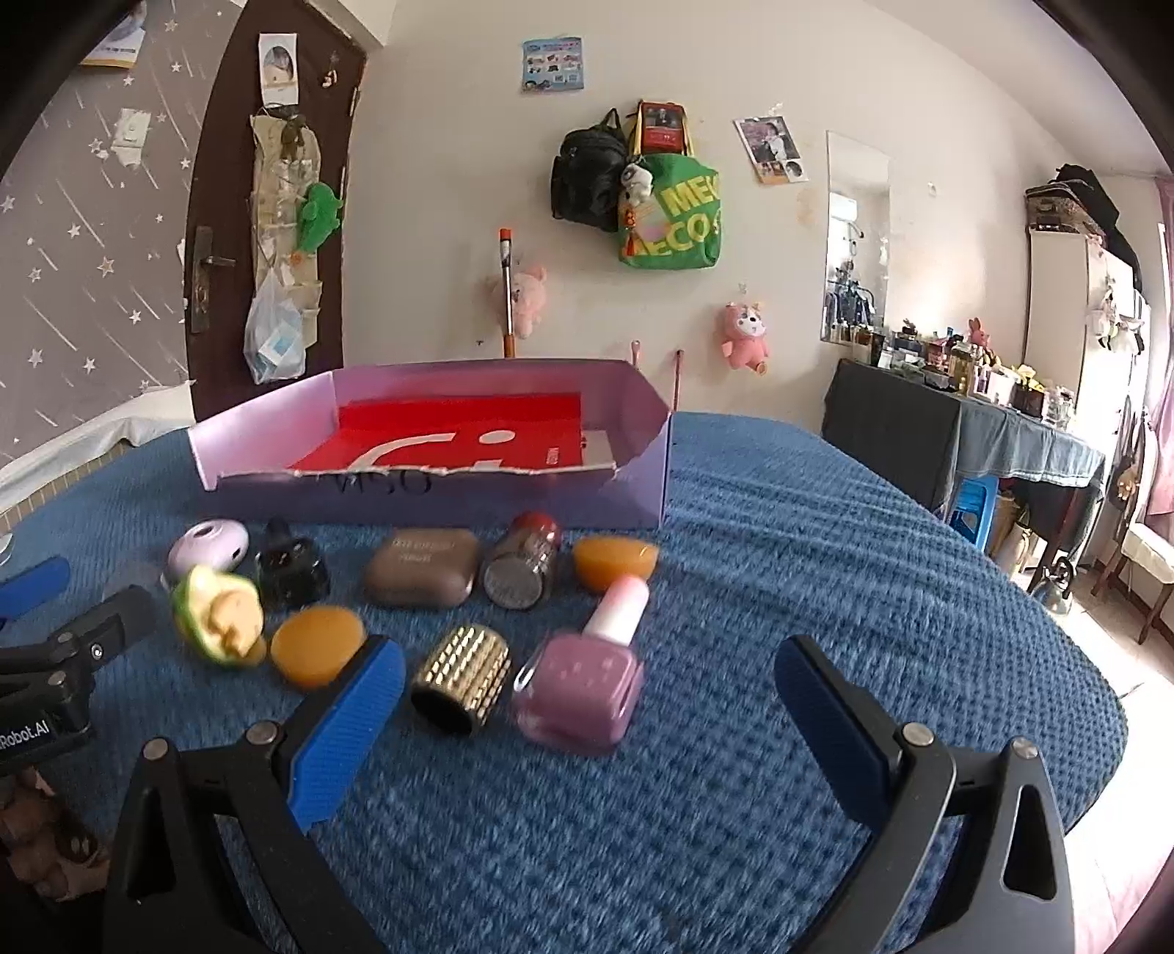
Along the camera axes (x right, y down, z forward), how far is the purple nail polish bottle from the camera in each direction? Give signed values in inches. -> -0.1, 2.1, 4.8
